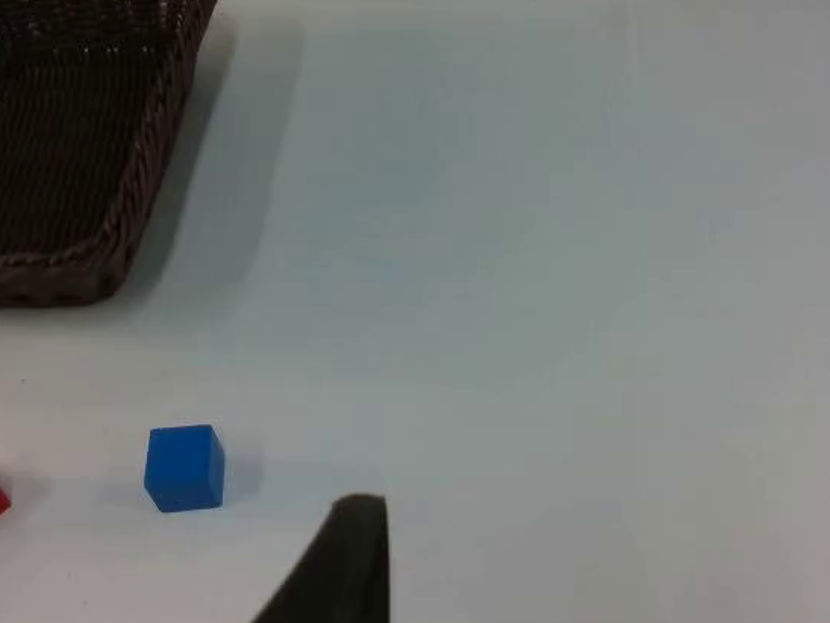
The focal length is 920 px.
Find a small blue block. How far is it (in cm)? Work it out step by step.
Position in the image: (187, 467)
Edge pixels: (184, 426), (184, 511)
Size in pixels = 511 − 426 = 85 px
Physical size ≈ 4.0 cm
Depth = focal length × physical size / size in pixels = 920 × 4.0 / 85 = 43.3 cm
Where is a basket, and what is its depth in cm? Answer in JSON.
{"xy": [35, 273], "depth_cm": 47.7}
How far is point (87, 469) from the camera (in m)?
0.452
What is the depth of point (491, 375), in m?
0.477
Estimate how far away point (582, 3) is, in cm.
69.3
